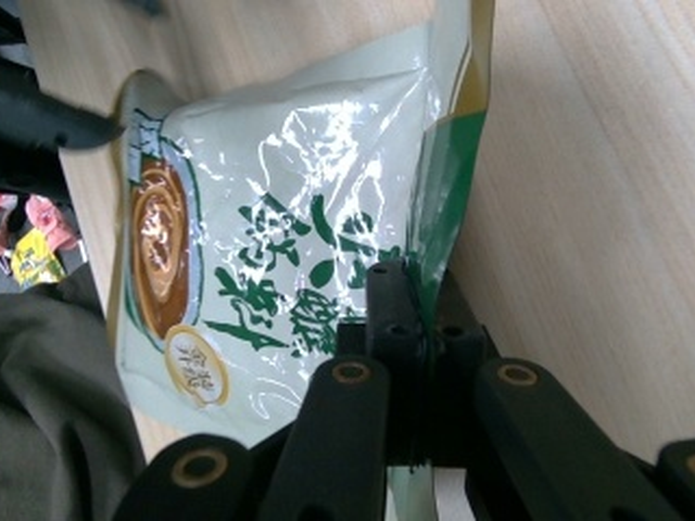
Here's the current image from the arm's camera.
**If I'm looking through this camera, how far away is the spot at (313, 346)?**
14.1 centimetres

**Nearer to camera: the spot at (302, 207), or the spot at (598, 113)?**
the spot at (598, 113)

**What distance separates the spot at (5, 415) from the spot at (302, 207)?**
26.0 centimetres

